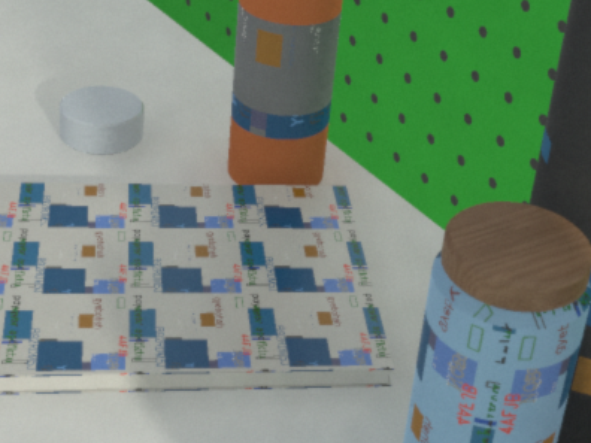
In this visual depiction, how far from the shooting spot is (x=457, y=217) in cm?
55.1

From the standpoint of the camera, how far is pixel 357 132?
130.5 cm

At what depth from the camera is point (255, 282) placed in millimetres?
720

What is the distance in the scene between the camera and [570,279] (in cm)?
52.1

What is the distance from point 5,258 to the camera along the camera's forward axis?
72.0 cm

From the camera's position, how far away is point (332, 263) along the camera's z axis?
74.0cm

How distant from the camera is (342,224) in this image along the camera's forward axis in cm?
77.3

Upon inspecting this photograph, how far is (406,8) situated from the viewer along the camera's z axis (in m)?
1.190

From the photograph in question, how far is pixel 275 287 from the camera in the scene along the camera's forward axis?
2.355 ft
